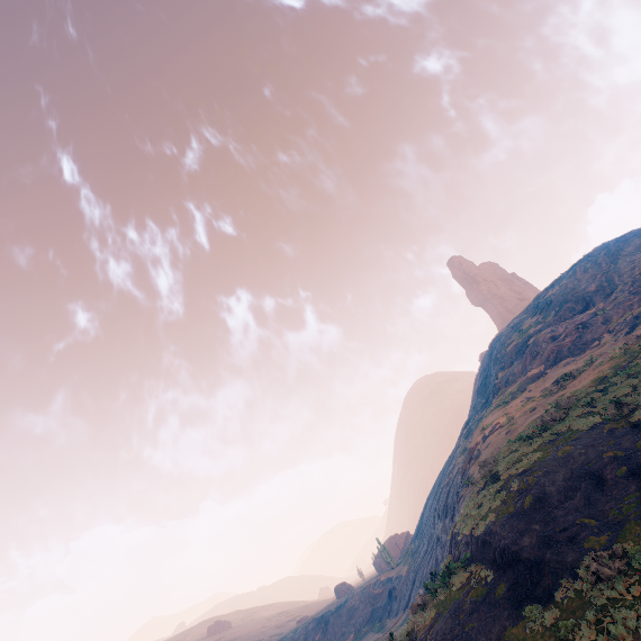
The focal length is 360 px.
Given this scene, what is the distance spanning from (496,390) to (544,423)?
91.4ft

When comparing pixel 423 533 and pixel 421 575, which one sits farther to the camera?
pixel 423 533

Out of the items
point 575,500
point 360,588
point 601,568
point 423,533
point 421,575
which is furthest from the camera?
point 360,588

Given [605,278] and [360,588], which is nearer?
[605,278]

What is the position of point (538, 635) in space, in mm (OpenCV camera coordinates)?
(6015, 8750, 10102)

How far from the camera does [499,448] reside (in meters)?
23.4

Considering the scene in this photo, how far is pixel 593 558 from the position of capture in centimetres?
1055

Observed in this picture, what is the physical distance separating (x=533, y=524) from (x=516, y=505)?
1.30 meters

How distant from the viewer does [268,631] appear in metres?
69.0

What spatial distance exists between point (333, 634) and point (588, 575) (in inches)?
2135

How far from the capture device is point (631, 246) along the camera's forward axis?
1754 inches

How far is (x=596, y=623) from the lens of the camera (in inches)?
355

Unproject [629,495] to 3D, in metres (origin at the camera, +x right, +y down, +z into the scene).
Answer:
(10.14, 5.77, 12.08)

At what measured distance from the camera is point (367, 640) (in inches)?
1647

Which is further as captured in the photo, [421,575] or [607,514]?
[421,575]

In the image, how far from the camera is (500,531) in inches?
552

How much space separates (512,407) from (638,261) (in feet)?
81.8

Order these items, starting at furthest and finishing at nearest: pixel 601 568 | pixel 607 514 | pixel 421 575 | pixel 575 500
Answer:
pixel 421 575 > pixel 575 500 > pixel 607 514 > pixel 601 568

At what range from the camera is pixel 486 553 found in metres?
14.0

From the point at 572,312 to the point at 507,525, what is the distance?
38285 millimetres

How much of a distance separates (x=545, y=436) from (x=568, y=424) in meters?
1.28

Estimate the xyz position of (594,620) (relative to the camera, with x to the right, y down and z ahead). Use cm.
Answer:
(680, 747, 911)

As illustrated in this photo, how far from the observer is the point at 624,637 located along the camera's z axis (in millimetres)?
8306
